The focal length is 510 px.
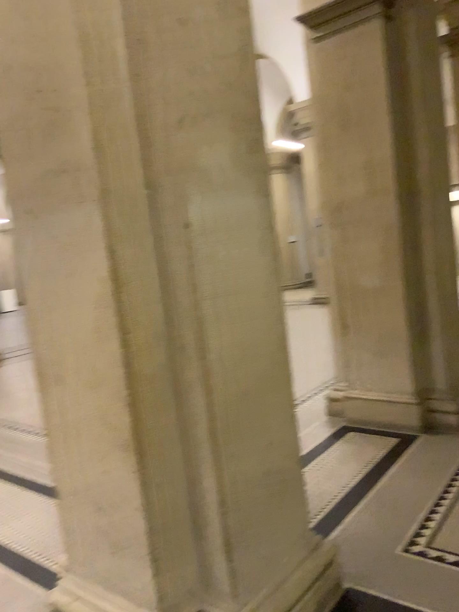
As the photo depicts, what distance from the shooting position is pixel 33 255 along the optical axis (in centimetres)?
190

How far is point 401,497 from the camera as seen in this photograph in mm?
2889

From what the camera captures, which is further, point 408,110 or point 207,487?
point 408,110

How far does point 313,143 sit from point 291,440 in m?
2.73

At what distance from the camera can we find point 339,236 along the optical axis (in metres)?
4.01

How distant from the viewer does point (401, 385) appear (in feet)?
12.8

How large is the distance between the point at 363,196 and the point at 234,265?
89.4 inches

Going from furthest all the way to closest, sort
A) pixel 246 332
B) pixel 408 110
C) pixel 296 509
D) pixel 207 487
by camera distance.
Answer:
pixel 408 110 > pixel 296 509 > pixel 246 332 > pixel 207 487

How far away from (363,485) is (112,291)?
85.3 inches

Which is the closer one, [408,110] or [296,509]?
[296,509]

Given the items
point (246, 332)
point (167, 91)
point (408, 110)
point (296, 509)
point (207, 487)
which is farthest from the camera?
point (408, 110)

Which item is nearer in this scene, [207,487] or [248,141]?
[207,487]

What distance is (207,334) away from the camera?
1.76m

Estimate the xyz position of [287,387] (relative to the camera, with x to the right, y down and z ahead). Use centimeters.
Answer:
(24, 35, 214)

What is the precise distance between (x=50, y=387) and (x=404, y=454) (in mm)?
2481

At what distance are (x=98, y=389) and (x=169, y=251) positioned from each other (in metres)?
0.55

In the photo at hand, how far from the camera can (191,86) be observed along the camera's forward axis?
1735mm

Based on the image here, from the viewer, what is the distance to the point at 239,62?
1.95 metres

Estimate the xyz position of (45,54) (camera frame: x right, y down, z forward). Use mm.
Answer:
(-613, -826, 1685)

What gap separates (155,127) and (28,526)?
2.58 metres

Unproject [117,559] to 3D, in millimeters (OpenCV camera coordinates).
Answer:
(-420, 947, 1885)

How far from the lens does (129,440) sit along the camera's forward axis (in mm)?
1738

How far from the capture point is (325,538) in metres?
2.58
